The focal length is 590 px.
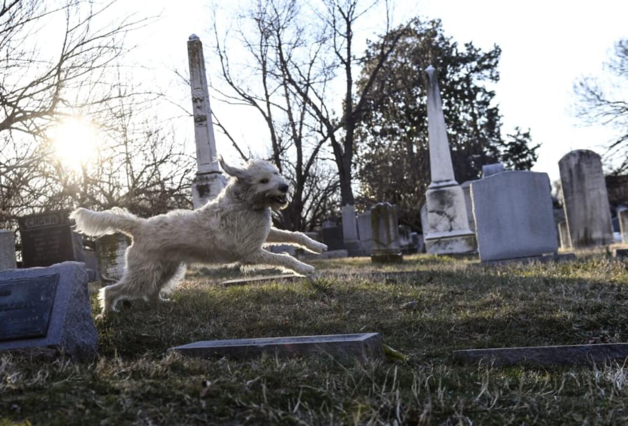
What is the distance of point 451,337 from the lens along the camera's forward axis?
486 cm

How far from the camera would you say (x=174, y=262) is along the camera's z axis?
616 cm

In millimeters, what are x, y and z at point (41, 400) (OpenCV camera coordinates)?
(-1235, 851, 2666)

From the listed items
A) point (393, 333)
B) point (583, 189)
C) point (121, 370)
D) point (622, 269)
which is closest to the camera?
point (121, 370)

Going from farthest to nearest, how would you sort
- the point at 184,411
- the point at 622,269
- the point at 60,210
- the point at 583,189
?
the point at 583,189 → the point at 60,210 → the point at 622,269 → the point at 184,411

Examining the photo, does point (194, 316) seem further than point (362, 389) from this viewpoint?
Yes

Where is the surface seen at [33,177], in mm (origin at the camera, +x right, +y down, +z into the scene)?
(-4772, -610, 10000)

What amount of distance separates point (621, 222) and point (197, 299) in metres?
17.2

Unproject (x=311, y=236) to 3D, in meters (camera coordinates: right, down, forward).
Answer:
(-0.09, 0.94, 24.02)

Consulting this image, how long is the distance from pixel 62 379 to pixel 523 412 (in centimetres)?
230

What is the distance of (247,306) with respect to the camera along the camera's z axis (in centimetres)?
579

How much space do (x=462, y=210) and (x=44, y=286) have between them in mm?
13827

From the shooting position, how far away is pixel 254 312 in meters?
5.58

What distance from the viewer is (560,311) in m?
5.27

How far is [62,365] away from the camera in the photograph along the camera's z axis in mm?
3309

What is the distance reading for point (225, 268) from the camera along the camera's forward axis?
13297 mm

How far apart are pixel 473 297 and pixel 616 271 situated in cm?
242

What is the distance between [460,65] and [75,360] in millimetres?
35025

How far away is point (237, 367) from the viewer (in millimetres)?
3297

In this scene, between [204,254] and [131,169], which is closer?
[204,254]

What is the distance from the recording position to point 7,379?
290 centimetres

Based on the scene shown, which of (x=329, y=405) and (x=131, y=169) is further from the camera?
(x=131, y=169)

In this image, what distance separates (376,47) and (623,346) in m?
27.6
